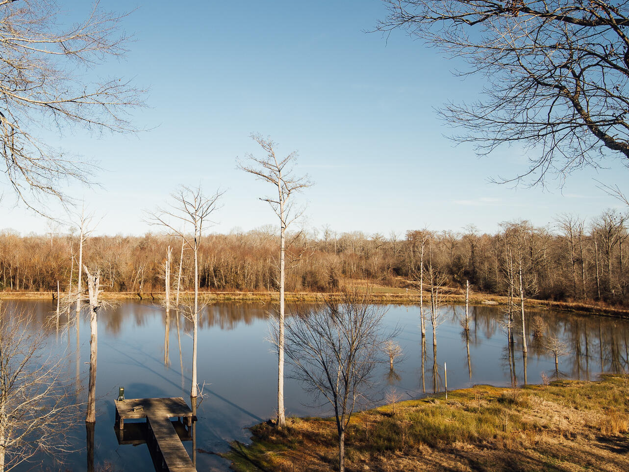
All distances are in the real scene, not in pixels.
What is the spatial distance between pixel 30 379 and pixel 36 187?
11893mm

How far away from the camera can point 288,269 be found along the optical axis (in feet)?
230

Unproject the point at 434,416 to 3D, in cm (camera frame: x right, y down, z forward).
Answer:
(393, 662, 2200)

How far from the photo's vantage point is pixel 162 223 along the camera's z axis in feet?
67.6

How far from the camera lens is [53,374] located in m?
19.4

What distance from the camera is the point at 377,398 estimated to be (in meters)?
26.9

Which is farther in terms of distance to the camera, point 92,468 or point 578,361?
point 578,361

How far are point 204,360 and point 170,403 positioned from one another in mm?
11725

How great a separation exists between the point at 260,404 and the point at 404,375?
438 inches

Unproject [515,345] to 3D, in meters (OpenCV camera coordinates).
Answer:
(13.77, 7.85, 45.13)

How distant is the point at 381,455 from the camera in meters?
17.7

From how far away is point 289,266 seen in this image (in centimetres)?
7130

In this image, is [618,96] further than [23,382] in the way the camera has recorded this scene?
No

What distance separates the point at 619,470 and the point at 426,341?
2789cm

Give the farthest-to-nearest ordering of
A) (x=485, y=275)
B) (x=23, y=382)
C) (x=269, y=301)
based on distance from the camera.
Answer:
1. (x=485, y=275)
2. (x=269, y=301)
3. (x=23, y=382)

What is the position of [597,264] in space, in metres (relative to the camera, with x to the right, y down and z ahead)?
(32.48, 2.86, 75.82)

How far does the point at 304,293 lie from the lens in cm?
6519

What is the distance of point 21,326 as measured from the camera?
22.4 metres

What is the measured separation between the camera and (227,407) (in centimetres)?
2371

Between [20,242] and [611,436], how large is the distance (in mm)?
64067

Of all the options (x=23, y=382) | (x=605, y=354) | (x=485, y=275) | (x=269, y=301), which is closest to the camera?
(x=23, y=382)

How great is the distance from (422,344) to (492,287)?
50.6 m
